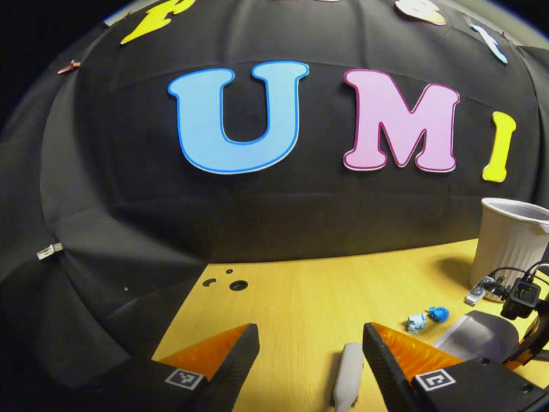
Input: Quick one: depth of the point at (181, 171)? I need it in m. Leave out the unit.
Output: 0.482
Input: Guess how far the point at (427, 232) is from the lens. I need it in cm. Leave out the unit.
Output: 52.5
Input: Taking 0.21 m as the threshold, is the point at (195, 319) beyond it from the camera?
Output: yep
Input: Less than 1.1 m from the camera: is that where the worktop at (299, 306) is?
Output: yep
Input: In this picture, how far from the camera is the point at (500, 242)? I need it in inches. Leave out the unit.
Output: 10.5
